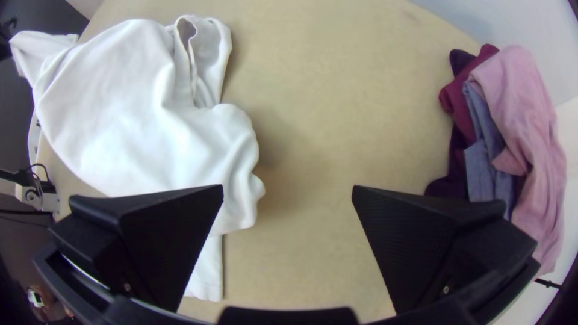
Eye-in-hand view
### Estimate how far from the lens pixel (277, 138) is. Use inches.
Looks like 8.8in.

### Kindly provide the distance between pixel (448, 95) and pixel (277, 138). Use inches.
Around 8.3in, point to point.

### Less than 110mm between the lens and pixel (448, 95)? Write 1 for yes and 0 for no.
0

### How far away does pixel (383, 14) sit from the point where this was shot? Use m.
0.244m.

